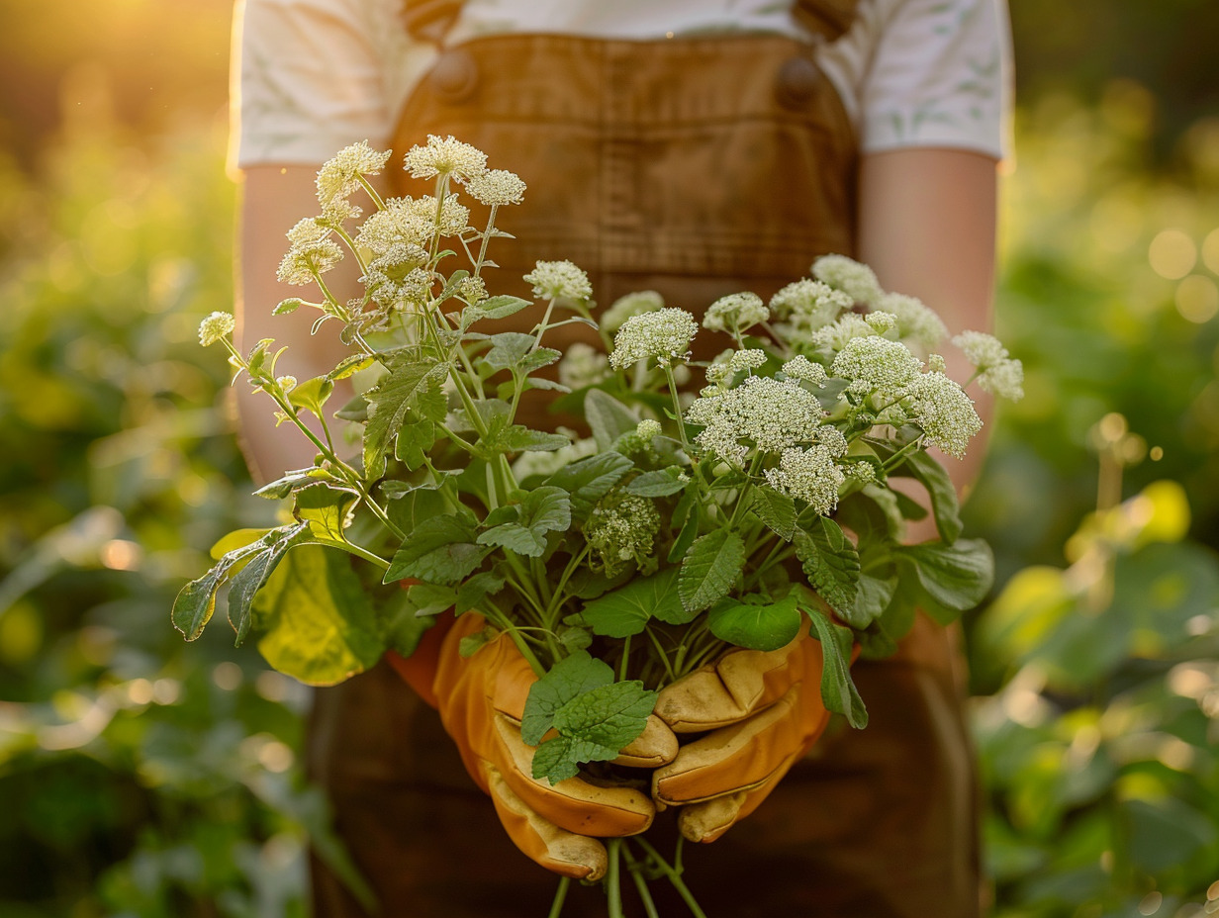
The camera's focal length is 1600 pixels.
For this image, is the camera closer to the green leaf @ column 317, row 618 or not, when compared with the bouquet of wildflowers @ column 606, row 491? Return JSON. -> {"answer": false}
The white flower cluster @ column 755, row 418 and the tan leather glove @ column 509, row 759: how much farther off is the second one? Use cm. Return JSON. -> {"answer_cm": 11.0}
Is pixel column 547, row 35 more remote from the camera than pixel column 673, row 764? Return JSON. -> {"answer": true}
Judging from the image, how far is the bouquet of wildflowers @ column 606, row 491 from the green leaf @ column 317, row 618? Use cm. Return JSON. -> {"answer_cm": 21.4}
Let me know the depth of pixel column 949, row 779. Use cm. Return JSON. -> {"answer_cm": 112.3}
